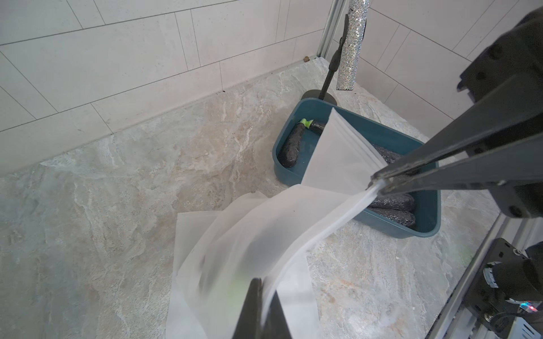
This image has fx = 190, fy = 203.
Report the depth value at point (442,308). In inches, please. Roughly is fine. Depth: 14 inches.
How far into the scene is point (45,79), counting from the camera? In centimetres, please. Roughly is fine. Roughly 37 centimetres from the viewpoint.
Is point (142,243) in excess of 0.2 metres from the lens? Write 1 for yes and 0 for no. 1
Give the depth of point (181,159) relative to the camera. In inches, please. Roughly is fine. It's about 17 inches away.
